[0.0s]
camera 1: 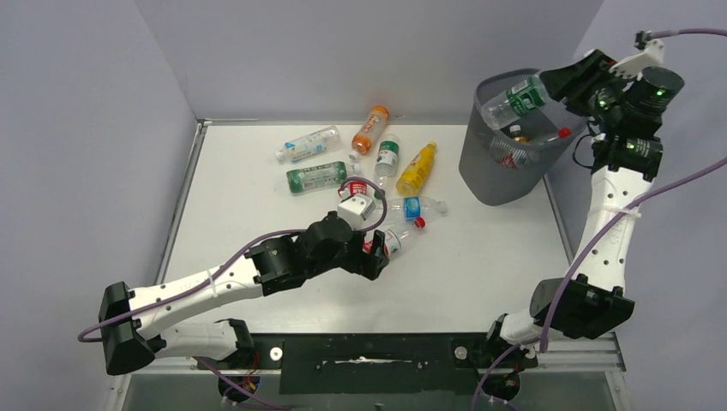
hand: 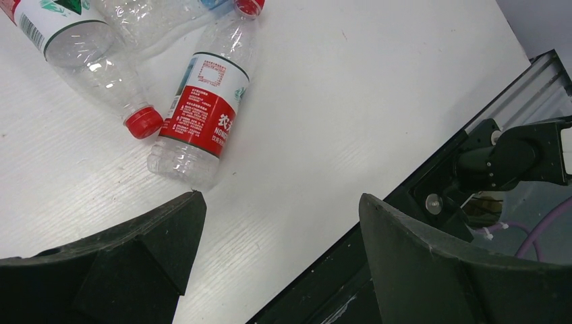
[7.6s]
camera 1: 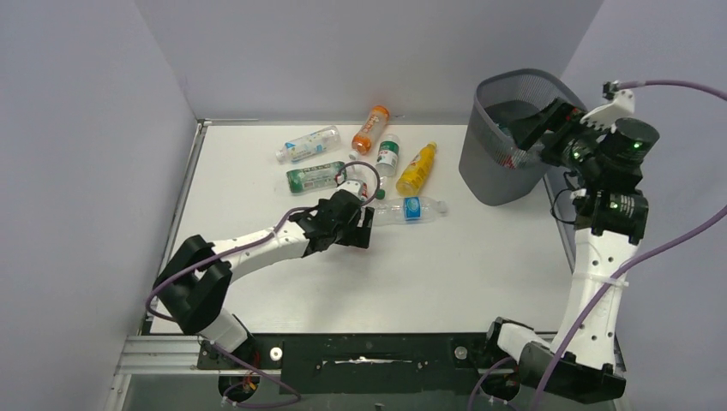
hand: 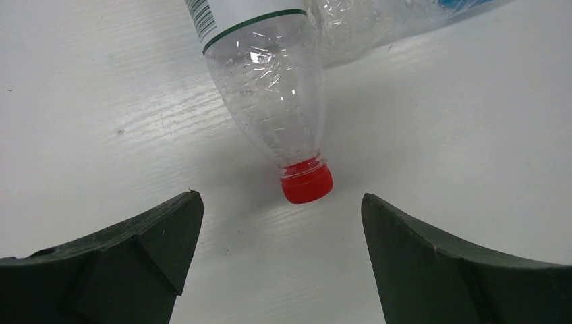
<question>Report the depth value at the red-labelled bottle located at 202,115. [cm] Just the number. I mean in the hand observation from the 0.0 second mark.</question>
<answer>27.3</answer>
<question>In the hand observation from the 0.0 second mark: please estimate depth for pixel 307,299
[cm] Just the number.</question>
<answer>35.5</answer>
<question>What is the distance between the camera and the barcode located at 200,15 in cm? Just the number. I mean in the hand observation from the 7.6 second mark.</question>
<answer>14.9</answer>
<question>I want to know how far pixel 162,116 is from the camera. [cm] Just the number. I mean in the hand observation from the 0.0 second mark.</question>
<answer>31.9</answer>
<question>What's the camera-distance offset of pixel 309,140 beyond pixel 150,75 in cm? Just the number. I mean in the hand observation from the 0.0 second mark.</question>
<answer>5.2</answer>
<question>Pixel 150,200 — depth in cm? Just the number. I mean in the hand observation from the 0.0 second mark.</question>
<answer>31.0</answer>
